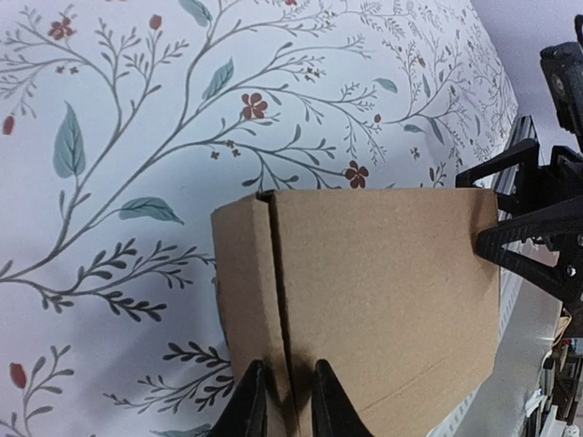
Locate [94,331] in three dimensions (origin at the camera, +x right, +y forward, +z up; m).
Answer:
(-0.077, 0.101, -0.047)

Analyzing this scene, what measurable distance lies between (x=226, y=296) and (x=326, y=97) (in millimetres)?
126

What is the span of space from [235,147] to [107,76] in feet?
0.226

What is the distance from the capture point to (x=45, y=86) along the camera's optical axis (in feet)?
0.310

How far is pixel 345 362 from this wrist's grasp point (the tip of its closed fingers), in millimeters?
22

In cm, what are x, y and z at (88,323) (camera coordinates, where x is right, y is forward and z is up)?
(-7.9, 10.0, -4.3)

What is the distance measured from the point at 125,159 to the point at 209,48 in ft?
0.230

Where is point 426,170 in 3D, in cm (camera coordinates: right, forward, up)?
(10.8, 22.5, 3.4)

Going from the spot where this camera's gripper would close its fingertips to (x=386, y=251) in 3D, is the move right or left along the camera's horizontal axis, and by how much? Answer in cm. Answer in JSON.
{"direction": "right", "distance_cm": 3.8}

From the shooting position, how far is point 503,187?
31.9 centimetres

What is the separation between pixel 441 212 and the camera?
0.457 feet

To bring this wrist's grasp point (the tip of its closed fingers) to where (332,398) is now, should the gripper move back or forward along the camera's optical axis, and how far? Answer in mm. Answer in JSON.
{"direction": "back", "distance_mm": 24}

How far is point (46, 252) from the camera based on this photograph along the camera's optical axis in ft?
0.308

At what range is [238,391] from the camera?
0.072 meters

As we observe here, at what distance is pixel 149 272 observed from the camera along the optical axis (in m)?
0.116

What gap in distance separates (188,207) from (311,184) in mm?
66

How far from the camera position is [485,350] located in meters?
0.169

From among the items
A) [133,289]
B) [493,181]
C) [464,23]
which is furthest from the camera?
[464,23]

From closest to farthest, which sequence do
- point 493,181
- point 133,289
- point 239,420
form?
point 239,420, point 133,289, point 493,181

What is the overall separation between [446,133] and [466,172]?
0.056 m

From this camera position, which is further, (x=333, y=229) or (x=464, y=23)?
(x=464, y=23)

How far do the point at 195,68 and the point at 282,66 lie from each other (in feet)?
0.167

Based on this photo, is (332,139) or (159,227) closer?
(159,227)

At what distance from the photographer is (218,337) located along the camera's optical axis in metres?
0.129

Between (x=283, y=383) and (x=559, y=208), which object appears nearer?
(x=283, y=383)

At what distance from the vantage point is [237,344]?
112mm

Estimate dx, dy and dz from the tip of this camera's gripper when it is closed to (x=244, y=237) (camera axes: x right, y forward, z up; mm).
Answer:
(-14, 4, 45)
